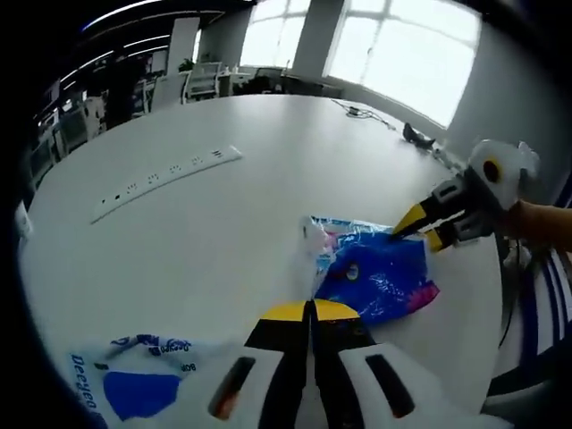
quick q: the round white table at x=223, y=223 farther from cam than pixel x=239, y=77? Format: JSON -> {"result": false}
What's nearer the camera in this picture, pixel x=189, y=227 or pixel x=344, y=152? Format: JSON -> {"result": "pixel x=189, y=227"}
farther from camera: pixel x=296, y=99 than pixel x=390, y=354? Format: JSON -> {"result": true}
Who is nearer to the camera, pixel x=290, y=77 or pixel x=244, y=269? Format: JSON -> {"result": "pixel x=244, y=269"}
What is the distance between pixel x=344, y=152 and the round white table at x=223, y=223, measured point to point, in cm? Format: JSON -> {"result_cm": 32.8}
